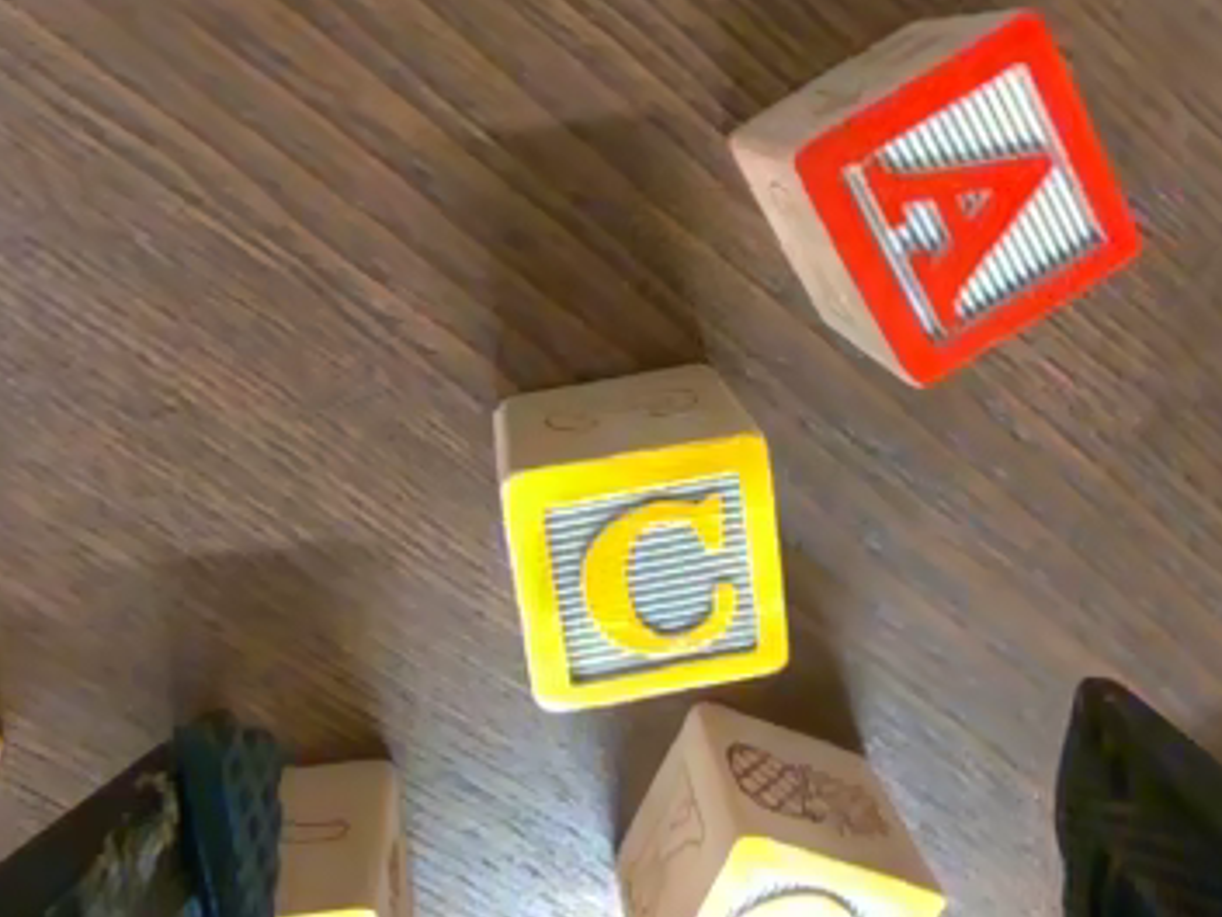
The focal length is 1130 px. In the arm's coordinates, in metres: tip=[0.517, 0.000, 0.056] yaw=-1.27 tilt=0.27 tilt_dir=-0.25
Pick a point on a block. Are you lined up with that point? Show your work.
Block: pixel (633, 453)
Going straight down, the gripper lands at: (583, 609)
Offset right in the image: about 0.006 m
Offset up in the image: about 0.018 m
Image right, in the arm's axes = (cos(yaw), sin(yaw)) = (cos(-1.27), sin(-1.27)) = (0.296, -0.955)
Image up, in the arm's axes = (-sin(yaw), cos(yaw)) = (0.955, 0.296)
Move = offset right * image right + offset up * image up = 0.006 * (0.296, -0.955) + 0.018 * (0.955, 0.296) = (0.019, 0.000) m
Target = tip + move = (0.517, 0.000) + (0.019, 0.000) = (0.536, 0.000) m
Distance to move = sqrt(0.019^2 + 0.000^2) = 0.019 m
Lined up (within 0.02 m)? 0.019 < 0.02, so yes
